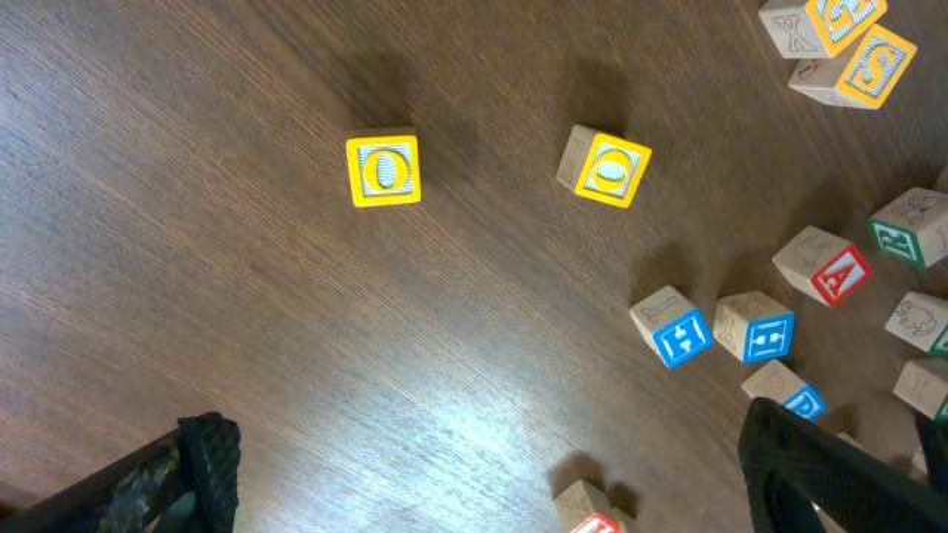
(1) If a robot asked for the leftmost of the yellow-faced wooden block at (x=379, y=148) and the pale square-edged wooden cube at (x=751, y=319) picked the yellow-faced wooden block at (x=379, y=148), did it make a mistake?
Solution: no
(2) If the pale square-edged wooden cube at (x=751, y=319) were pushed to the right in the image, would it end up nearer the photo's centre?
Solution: no
